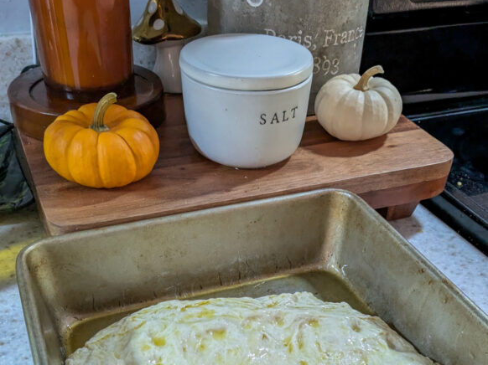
**Question:** Which is the more faraway one, the amber glass candle jar @ (80, 12) or the ceramic mushroom figurine?
**Answer:** The ceramic mushroom figurine.

**Question:** what depth is the point at (74, 81) at
**Answer:** Approx. 23.8 inches.

**Question:** how far away is the wooden round coaster from the camera in this shot
**Answer:** Approx. 24.2 inches.

**Question:** Which one is farther, camera-wise: the point at (334, 164) or the point at (443, 72)?
**Answer:** The point at (443, 72).

